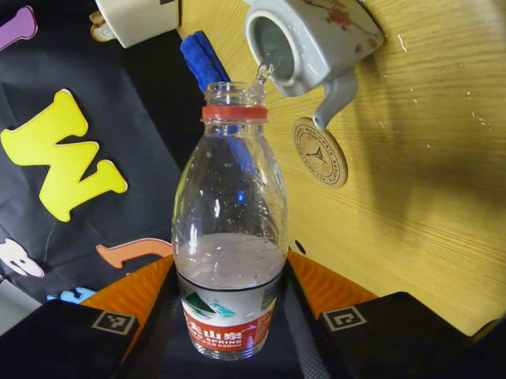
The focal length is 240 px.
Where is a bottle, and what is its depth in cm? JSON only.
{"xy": [230, 193], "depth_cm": 9.8}
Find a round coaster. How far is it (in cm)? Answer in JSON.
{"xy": [318, 148], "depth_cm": 26.5}
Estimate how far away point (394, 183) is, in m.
0.17
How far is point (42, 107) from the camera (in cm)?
51.8
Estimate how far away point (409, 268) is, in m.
0.18
